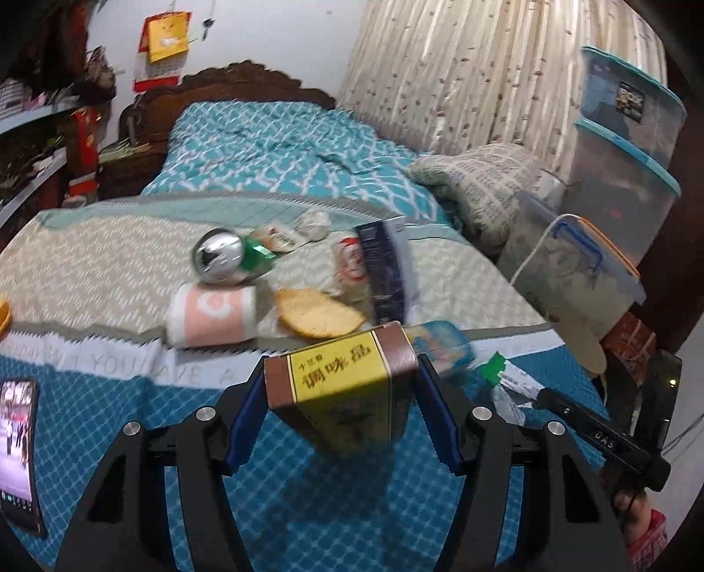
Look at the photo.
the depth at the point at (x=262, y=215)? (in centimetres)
48.8 cm
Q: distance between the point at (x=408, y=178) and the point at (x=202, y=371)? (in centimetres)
93.8 cm
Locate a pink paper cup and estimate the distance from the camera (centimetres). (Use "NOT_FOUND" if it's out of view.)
(x=211, y=317), 22.1 cm
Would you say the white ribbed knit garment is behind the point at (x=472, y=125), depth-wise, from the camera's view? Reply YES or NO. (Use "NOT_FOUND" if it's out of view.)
NOT_FOUND
